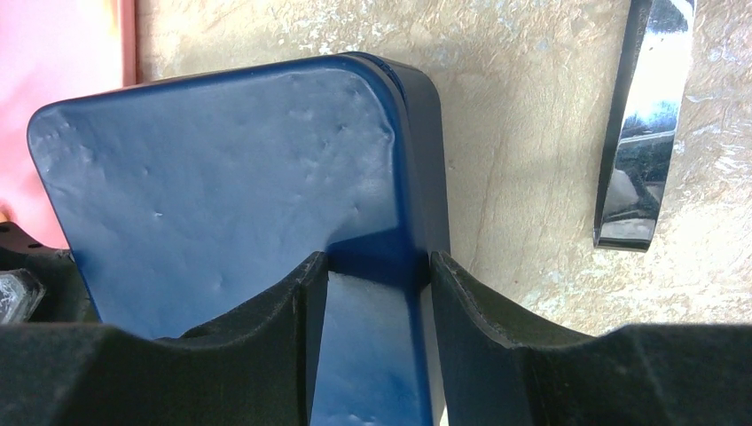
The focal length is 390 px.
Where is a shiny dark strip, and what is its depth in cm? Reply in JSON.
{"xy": [642, 133], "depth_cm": 13.7}
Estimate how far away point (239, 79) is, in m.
0.138
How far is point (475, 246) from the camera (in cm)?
19.7
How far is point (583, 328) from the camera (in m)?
0.187
